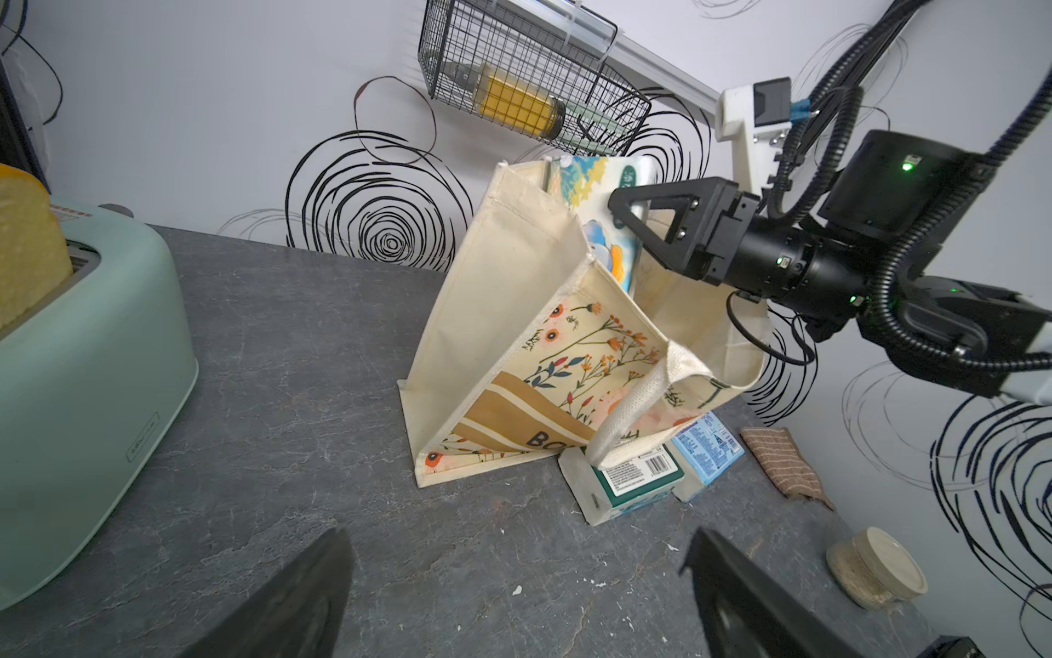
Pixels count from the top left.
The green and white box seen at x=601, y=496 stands six centimetres high.
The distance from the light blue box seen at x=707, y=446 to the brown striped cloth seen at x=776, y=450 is twenty-four centimetres.
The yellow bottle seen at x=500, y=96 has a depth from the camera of forty-one centimetres.
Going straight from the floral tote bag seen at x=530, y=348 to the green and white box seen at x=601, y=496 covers twenty-two centimetres.
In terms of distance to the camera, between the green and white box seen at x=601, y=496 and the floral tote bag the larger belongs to the green and white box.
